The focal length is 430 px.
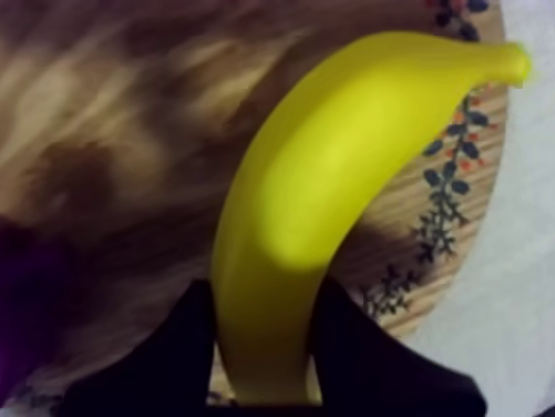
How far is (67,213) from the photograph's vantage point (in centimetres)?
15.5

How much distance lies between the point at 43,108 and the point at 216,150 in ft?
0.221

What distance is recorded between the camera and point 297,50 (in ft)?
0.450

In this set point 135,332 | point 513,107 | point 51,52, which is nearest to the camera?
point 51,52

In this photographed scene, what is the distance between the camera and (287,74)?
0.140 m

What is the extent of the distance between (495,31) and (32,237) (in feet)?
0.651

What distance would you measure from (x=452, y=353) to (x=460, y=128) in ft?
0.402

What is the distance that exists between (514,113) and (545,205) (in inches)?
1.97

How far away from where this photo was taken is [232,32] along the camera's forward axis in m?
0.134

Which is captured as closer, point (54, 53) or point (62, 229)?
point (54, 53)

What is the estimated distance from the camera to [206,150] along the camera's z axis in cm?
15.0

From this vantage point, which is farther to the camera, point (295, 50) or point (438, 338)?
point (438, 338)

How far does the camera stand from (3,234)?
14.7cm

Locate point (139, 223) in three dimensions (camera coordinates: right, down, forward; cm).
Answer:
(-5.3, 0.6, 15.9)

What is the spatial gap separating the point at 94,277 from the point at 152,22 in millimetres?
105

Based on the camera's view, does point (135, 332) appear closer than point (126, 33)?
No

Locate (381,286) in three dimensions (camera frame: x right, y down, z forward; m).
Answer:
(0.042, 0.031, 0.168)

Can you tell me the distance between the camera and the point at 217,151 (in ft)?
0.492

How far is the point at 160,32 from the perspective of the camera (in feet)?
0.433

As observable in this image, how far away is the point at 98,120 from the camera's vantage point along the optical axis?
14.2 centimetres

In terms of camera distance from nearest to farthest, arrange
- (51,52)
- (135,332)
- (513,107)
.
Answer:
(51,52), (513,107), (135,332)

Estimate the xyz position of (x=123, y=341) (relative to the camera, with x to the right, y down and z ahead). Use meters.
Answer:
(-0.070, 0.061, 0.181)

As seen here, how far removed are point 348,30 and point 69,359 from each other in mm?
190
